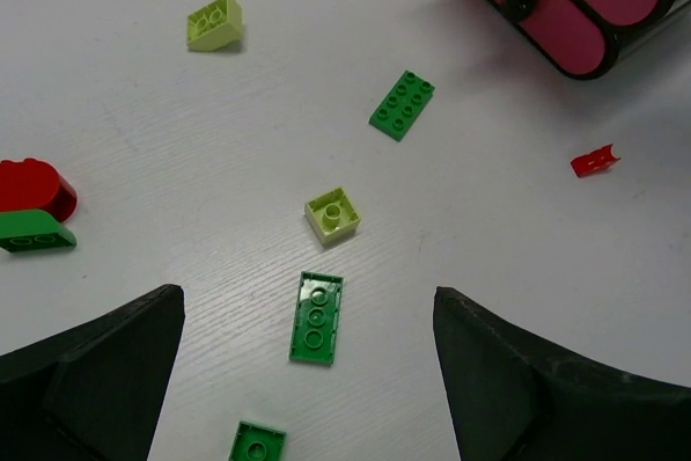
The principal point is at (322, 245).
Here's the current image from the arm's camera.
Output the position of the small green square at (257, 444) minus the position of the fingertips, along camera axes x right, y down, z forward, in centimetres.
=> (-3.7, 11.4, 14.9)
